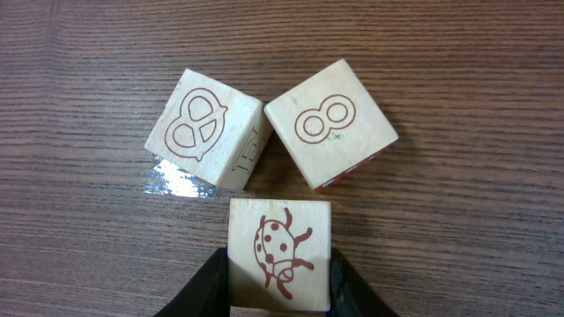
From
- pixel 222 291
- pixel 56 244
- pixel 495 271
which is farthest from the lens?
pixel 56 244

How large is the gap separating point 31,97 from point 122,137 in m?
0.06

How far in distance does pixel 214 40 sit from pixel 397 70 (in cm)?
8.1

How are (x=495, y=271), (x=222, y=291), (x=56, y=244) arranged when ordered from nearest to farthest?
(x=222, y=291) → (x=495, y=271) → (x=56, y=244)

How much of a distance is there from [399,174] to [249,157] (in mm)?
58

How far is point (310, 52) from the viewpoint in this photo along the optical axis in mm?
122

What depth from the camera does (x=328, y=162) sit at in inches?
3.32

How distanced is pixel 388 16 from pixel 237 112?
8.0 cm

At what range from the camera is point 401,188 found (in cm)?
10.9

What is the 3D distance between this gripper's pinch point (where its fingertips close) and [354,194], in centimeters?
3.9

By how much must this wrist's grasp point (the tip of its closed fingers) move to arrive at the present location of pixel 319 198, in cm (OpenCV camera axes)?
(1.6, -1.9, 1.8)

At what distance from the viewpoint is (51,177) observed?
0.13 m

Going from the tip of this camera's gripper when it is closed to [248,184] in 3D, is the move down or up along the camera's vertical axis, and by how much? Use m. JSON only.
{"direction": "up", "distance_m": 0.024}

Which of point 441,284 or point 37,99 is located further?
point 37,99

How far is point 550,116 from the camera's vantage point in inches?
4.13

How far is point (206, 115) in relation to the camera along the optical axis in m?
0.09

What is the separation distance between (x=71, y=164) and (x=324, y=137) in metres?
0.12

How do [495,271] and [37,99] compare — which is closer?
[495,271]

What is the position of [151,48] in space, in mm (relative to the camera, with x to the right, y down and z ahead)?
(-60, -51, 134)

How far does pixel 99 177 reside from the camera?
0.13 metres

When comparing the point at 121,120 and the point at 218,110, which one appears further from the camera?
the point at 121,120

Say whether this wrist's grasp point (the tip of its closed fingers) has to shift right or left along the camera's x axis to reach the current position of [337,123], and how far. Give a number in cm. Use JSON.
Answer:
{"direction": "right", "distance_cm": 1.8}

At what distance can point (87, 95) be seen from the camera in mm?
135

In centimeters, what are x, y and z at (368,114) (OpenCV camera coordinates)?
(2.7, -1.3, 8.5)

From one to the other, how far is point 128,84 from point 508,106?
0.16m

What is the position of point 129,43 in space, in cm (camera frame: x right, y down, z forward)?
(-7.2, -5.5, 13.6)

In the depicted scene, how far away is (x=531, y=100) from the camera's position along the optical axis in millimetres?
107
